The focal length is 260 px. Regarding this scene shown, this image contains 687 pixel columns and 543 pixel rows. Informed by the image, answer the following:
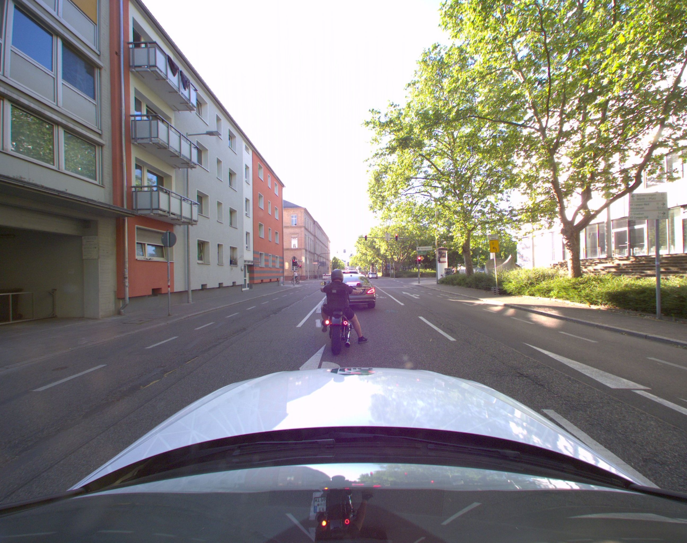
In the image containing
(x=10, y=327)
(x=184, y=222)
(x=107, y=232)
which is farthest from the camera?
(x=184, y=222)

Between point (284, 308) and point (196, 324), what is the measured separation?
375 centimetres

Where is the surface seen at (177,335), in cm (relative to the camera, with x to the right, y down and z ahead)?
(-456, 172, 685)

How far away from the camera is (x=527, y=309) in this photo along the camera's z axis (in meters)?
9.96

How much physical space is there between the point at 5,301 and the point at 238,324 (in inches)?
312

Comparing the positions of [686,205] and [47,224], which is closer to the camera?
[47,224]

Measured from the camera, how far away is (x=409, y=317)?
27.6 feet

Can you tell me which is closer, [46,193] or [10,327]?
[46,193]

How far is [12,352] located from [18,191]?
380 centimetres

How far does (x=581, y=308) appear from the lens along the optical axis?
30.1 feet

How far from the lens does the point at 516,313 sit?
9.19 meters

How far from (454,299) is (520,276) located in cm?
366

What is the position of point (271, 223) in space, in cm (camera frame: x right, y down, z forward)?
(-816, -491, 2746)

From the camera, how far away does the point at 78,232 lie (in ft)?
28.7

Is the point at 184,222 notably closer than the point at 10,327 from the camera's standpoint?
No

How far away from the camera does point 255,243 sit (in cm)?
2267

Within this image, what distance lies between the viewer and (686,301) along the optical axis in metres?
6.82

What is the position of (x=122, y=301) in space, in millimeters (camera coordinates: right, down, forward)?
(-8538, 1159, 9738)

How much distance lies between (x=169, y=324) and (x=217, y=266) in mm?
8455

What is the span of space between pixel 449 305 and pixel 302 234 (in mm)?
40351

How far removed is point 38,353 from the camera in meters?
5.44

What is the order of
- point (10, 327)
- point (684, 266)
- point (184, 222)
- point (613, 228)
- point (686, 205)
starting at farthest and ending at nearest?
point (613, 228), point (686, 205), point (684, 266), point (184, 222), point (10, 327)

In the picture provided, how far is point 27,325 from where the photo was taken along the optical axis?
300 inches
